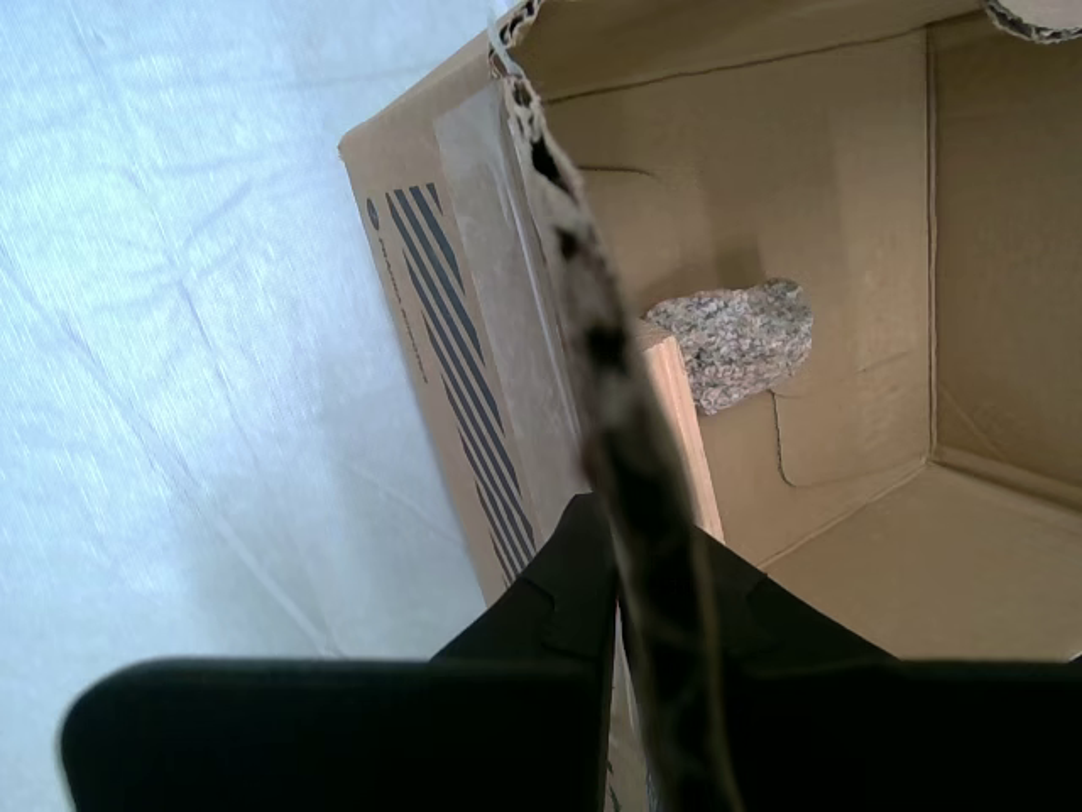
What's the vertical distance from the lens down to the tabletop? 9.3 inches
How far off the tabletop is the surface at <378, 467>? 0.0 inches
